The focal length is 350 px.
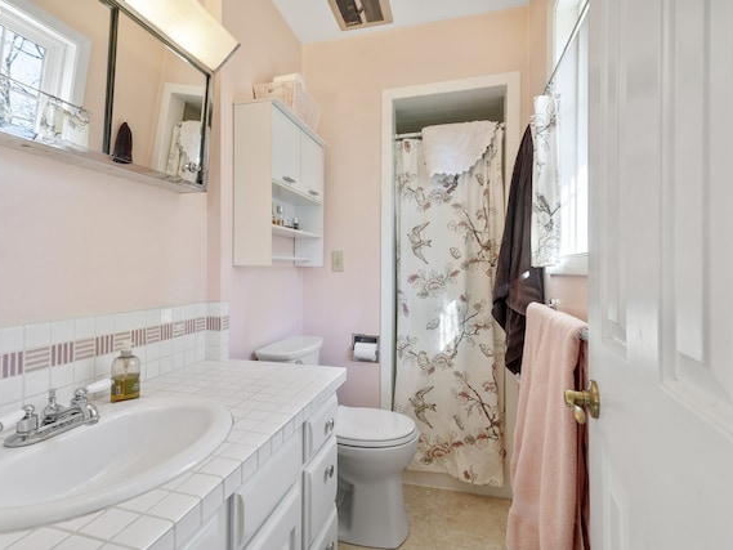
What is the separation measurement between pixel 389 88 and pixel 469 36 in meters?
0.50

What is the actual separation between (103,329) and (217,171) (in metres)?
0.74

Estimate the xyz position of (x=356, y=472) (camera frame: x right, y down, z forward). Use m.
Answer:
(-0.05, 0.88, 1.56)

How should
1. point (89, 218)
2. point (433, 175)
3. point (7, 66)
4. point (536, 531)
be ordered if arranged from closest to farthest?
point (7, 66) → point (89, 218) → point (536, 531) → point (433, 175)

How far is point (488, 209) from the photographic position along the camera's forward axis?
1987 millimetres

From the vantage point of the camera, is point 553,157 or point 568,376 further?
point 553,157

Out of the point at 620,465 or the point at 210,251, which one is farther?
the point at 210,251

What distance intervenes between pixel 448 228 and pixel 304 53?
1.41 metres

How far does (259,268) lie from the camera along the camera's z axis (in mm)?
1714

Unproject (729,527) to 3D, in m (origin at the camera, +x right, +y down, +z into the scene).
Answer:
(0.30, 0.21, 0.30)

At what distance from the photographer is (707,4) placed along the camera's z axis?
0.34m

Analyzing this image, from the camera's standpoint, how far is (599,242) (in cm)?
66

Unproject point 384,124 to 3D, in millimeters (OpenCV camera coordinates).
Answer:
(102, -885, 2064)

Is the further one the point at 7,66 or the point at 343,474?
the point at 343,474

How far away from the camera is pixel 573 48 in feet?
4.19

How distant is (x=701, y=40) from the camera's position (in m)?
0.35

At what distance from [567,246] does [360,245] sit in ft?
3.57

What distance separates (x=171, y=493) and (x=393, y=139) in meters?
2.00

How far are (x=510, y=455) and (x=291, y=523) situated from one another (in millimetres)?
1413

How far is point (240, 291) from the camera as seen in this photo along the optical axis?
1564mm

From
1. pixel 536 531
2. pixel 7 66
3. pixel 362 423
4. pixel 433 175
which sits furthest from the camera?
pixel 433 175

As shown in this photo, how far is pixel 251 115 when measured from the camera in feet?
4.78

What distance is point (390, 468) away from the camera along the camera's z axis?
155cm
